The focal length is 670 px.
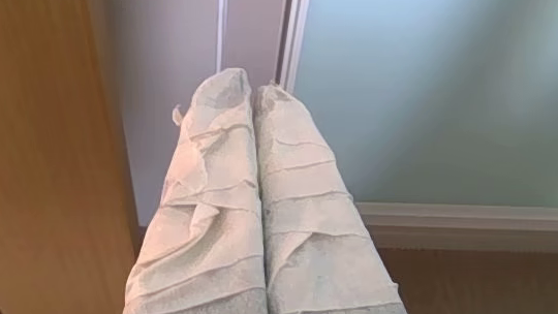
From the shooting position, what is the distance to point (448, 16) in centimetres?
54.8

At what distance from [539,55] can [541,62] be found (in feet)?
0.034

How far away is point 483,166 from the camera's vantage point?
73.5 centimetres

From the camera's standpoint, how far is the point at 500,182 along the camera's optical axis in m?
0.762

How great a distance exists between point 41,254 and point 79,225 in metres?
0.054

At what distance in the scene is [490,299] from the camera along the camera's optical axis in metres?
0.830

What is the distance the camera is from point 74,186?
42.9cm

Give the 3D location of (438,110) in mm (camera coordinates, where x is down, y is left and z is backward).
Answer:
(-44, -143, -647)

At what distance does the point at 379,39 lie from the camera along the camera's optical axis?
56.3 centimetres

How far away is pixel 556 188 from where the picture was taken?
2.566ft

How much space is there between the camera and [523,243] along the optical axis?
2.790 feet

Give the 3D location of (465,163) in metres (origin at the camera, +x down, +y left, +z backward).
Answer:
(0.006, -0.186, -0.725)

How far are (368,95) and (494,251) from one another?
342 millimetres

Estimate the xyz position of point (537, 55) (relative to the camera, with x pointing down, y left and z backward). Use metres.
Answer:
(-0.085, -0.212, -0.595)

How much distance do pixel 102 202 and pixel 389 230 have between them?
1.439ft

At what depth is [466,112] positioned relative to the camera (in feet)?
2.145
